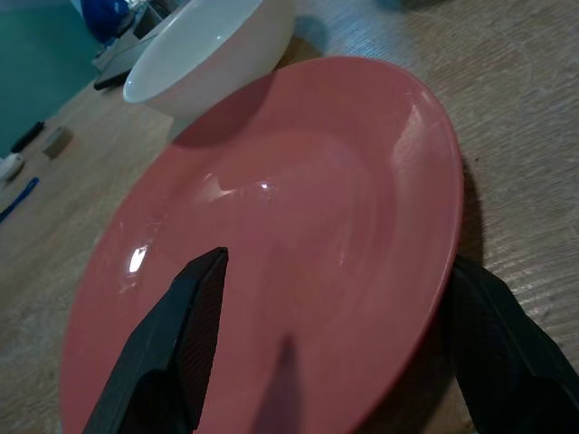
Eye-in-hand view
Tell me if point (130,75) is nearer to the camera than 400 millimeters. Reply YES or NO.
YES

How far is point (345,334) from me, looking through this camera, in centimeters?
11.9 centimeters

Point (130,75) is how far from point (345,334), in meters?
0.280 meters

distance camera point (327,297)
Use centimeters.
13.5 centimeters

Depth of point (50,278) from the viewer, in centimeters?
29.8 centimeters

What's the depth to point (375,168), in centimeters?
15.4 centimeters

